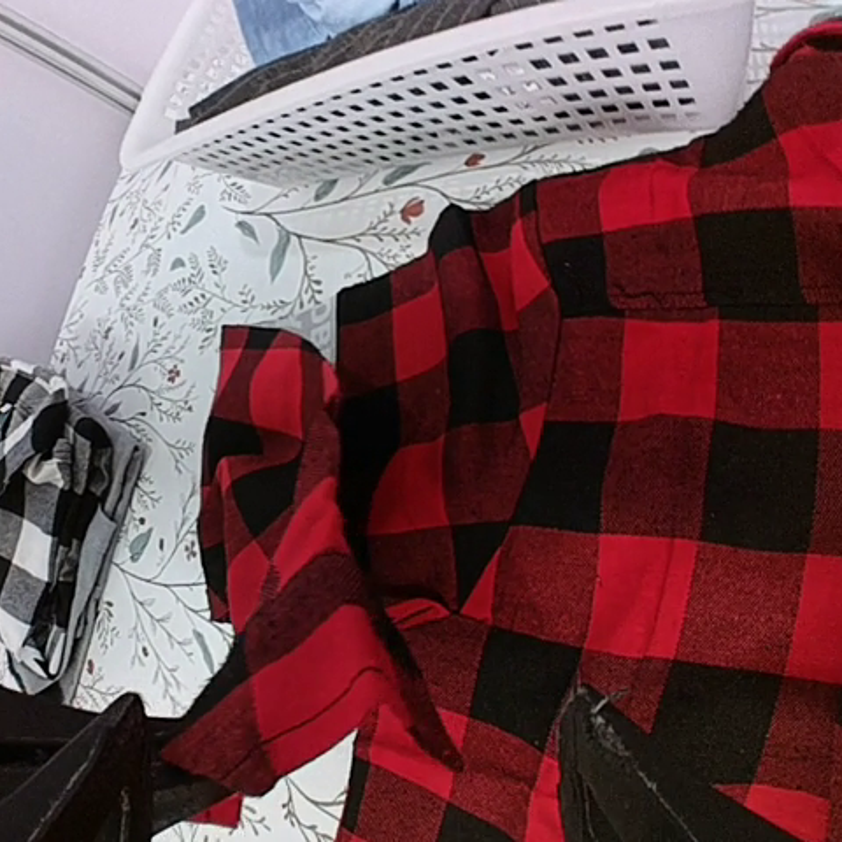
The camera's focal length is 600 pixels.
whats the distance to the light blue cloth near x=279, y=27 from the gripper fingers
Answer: about 38.1 centimeters
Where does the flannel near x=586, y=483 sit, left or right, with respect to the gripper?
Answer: right
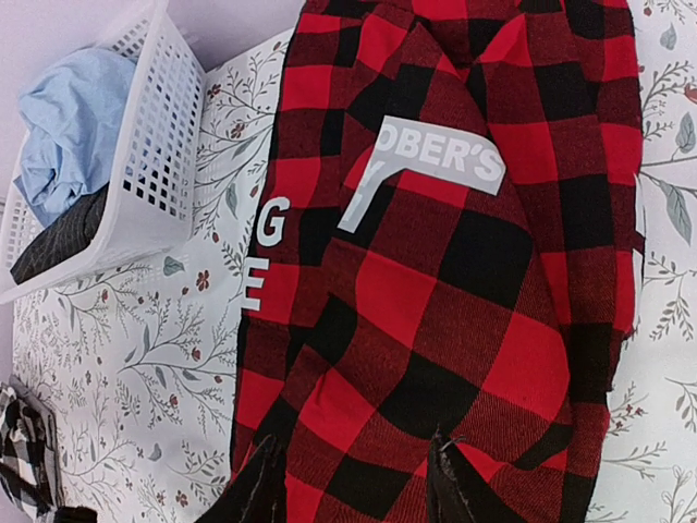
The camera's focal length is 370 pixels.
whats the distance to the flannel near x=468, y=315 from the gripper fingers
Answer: about 9.2 centimeters
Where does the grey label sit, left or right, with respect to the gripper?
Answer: right
